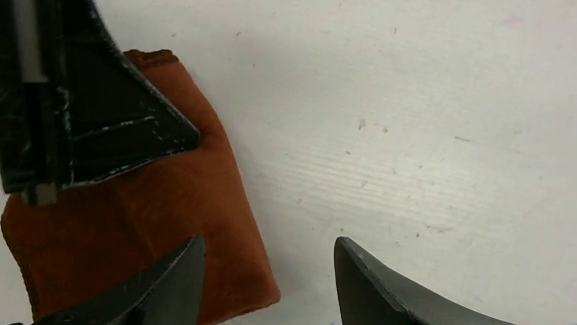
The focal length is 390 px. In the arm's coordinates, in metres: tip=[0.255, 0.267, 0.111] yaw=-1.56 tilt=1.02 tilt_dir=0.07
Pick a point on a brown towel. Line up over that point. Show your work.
Brown towel: at (75, 247)
Spot straight below the gripper: (284, 250)
Gap right in the picture ≈ -0.119 m
Gap up in the picture ≈ 0.000 m
Picture right, in the arm's axes = (cos(yaw), sin(yaw)) = (cos(-1.56), sin(-1.56)) = (0.011, -1.000)
Picture up, in the arm's axes = (-sin(yaw), cos(yaw)) = (1.000, 0.011)
Move = gap right × picture right + gap up × picture up = -0.119 × (0.011, -1.000) + 0.000 × (1.000, 0.011) = (-0.001, 0.119) m
Goal = tip + move = (0.255, 0.267) + (-0.001, 0.119) = (0.254, 0.386) m
Length of the move = √((-0.001)² + 0.119²) = 0.119 m
Lined up already (within 0.02 m)? 0.119 ≥ 0.02, so no
